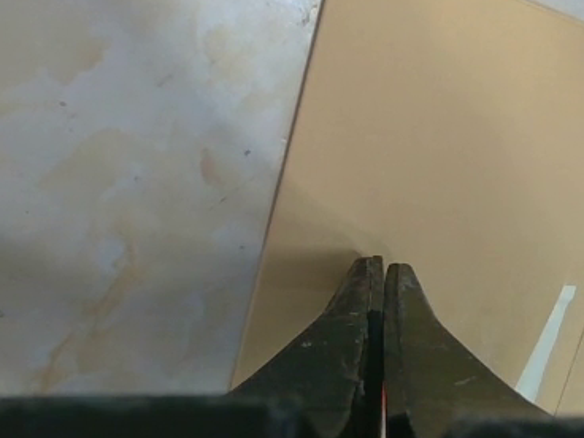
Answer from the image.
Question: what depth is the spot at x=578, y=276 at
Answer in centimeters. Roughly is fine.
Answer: 18cm or so.

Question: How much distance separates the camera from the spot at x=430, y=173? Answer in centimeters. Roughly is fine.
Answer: The camera is 15cm from the spot at x=430, y=173.

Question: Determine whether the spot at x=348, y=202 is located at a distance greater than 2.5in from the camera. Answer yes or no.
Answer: Yes.

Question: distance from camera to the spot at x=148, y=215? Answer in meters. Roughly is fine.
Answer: Close to 0.13m.

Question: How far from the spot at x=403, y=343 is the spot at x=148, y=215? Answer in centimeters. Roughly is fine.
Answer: Somewhere around 5cm.

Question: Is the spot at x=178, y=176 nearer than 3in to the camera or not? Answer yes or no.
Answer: No.

